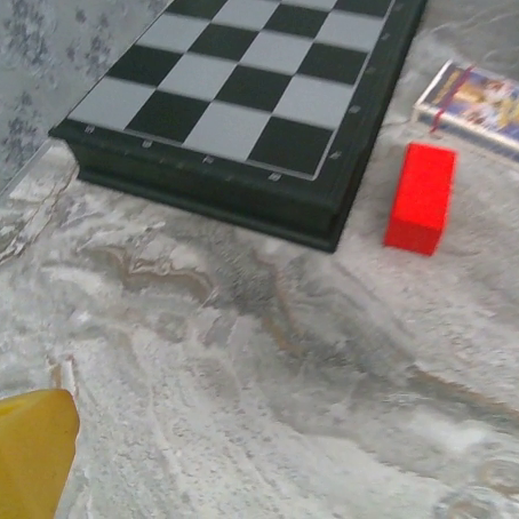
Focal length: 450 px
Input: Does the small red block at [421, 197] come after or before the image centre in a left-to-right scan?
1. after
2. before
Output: 1. after
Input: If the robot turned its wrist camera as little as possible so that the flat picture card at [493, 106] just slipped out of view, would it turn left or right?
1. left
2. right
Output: 1. left
